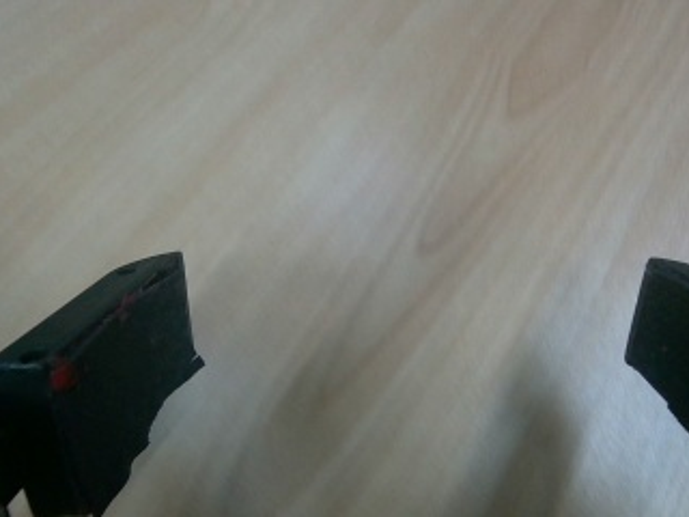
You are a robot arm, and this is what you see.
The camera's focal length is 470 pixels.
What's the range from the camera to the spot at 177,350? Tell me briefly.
8.7 cm or so.
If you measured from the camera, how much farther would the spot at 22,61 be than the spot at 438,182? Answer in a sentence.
That's about 4.7 cm.
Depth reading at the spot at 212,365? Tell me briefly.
Close to 12.9 cm.
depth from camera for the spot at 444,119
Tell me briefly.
Depth: 15.6 cm.
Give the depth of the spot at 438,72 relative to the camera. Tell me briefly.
16.5 cm or so.
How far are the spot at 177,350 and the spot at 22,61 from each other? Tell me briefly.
Looks like 17.3 cm.
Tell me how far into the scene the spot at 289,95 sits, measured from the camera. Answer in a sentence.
The spot at 289,95 sits about 16.8 cm away.
